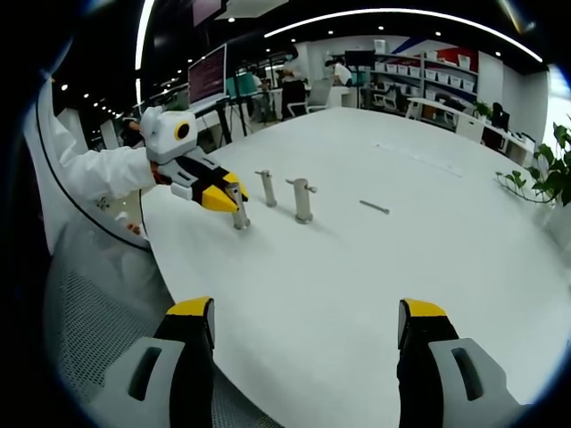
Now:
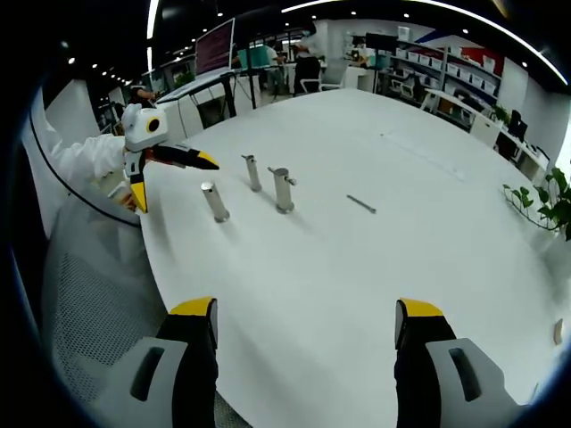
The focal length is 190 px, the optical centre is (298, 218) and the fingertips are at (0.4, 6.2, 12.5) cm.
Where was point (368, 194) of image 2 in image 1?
[378, 197]
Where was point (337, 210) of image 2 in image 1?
[354, 215]
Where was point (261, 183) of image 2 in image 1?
[277, 198]
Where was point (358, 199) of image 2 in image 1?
[371, 203]
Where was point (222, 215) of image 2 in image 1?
[243, 223]
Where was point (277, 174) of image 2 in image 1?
[297, 184]
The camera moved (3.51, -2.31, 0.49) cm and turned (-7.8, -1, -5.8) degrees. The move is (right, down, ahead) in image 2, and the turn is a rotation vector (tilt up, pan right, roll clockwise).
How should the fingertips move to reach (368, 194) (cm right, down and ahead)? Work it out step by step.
Same point in image 1: (378, 197)
Lens distortion: too large to triangulate
Estimated depth ≈ 29.3 cm
Right of the camera ≈ 11.3 cm
Down from the camera ≈ -3.9 cm
From the fingertips = (right, down, depth) - fingertips = (11.3, -3.9, 29.3) - (0.4, 6.2, 12.5) = (10.9, -10.1, 16.8) cm
Between the fingers? no
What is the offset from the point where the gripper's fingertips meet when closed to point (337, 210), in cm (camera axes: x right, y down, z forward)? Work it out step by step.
Same point in image 1: (354, 215)
Lens distortion: small
Corrected for the turn = (354, 215) rotated by (7.8, 1, 5.8) degrees = (360, 195)
Shift in x = 360 - 337 = 23 px
Pixels from centre = 360 - 298 = 62 px
Depth = (focal length × move right - pixels from centre × move ahead) / shift = (190 × 3.51 - 62 × 0.49) / 23 = (666.9 - 30.38) / 23 = 636.52 / 23 = 27.7 cm
Right of the camera = (x - centre x) × depth / focal length = (337 - 298) × 27.7 / 190 = 5.7 cm
Down from the camera = (y - centre y) × depth / focal length = (210 - 218) × 27.7 / 190 = -1.2 cm
From the fingertips = (right, down, depth) - fingertips = (5.7, -1.2, 27.7) - (0.4, 6.2, 12.5) = (5.3, -7.4, 15.2) cm
Between the fingers? no
